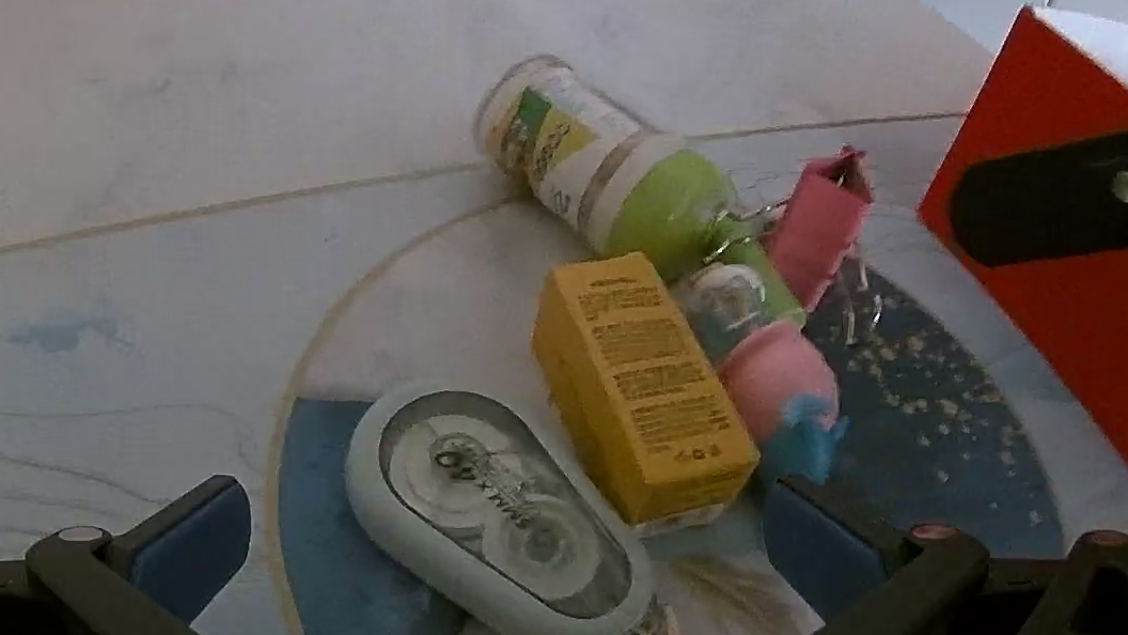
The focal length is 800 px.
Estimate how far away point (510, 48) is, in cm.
35.8
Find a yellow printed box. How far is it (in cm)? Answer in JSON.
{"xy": [656, 430], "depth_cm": 18.0}
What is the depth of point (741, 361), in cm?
20.5
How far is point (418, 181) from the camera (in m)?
0.278
